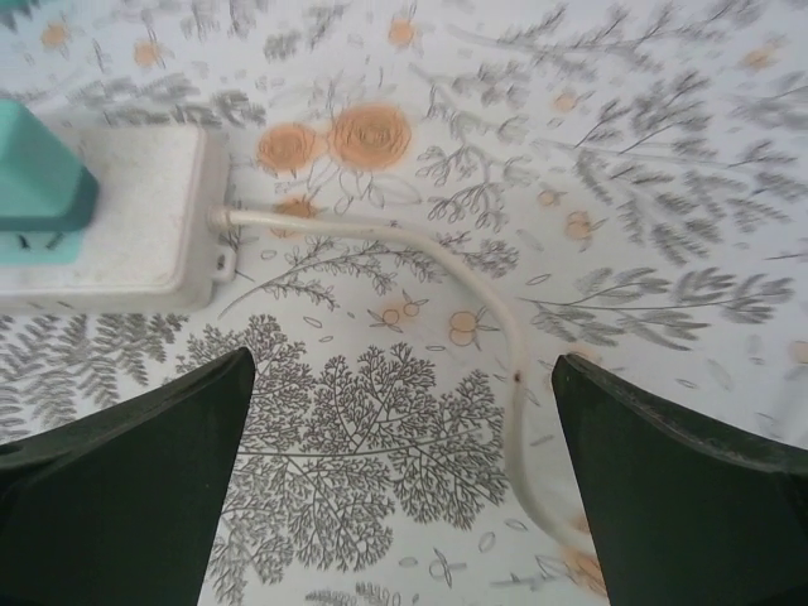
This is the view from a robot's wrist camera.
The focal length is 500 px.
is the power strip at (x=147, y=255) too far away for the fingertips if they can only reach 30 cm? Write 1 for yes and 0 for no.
0
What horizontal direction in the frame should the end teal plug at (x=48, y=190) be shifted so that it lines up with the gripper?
Right.
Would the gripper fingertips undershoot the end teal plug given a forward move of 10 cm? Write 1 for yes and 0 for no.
0
